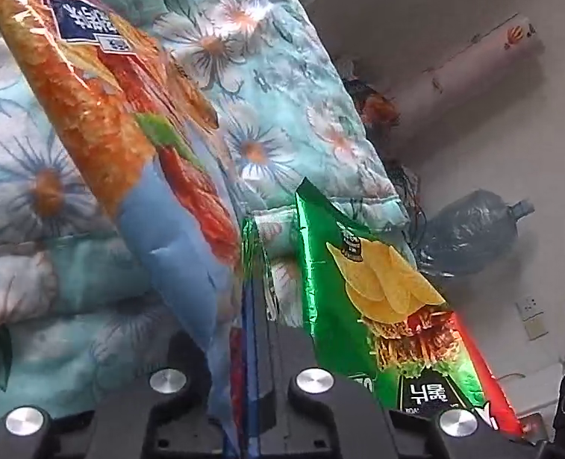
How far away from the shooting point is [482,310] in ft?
5.519

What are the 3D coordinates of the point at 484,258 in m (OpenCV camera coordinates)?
(0.692, 0.112, 1.469)

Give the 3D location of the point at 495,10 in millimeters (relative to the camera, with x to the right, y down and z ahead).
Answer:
(842, -811, 1480)

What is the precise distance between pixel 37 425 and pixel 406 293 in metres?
0.243

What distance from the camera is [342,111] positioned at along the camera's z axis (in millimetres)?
382

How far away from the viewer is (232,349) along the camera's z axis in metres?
0.093

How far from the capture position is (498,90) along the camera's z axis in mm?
1535

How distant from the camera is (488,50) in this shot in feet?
4.371

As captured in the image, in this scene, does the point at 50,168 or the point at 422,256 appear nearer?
the point at 50,168

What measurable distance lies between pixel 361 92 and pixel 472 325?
101.2cm

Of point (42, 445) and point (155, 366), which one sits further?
point (155, 366)

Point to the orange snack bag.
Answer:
[99,94]

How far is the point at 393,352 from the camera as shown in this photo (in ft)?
0.802

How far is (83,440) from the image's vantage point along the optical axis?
0.233 ft

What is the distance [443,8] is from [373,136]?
2.296ft

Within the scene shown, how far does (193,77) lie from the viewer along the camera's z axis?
0.245 metres

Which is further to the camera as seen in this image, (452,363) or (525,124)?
(525,124)

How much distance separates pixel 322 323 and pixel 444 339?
0.104 meters
